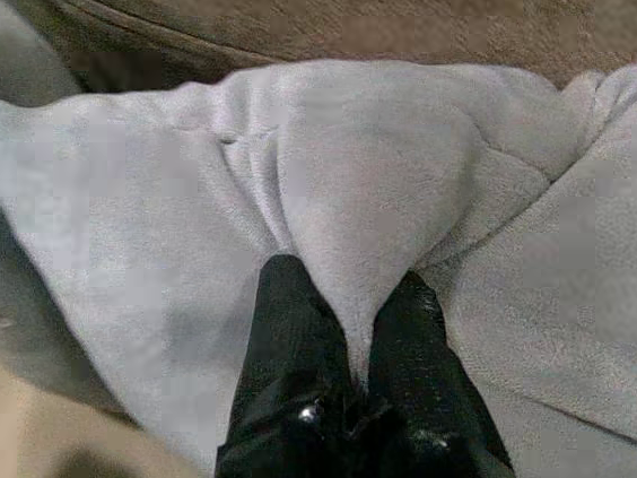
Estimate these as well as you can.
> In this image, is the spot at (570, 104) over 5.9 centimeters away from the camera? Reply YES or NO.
YES
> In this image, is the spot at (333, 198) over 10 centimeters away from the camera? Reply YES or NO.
NO
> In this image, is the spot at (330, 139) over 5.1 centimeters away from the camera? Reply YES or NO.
YES
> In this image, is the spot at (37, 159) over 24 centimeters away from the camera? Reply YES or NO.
NO
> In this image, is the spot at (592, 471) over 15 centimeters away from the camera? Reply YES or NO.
NO
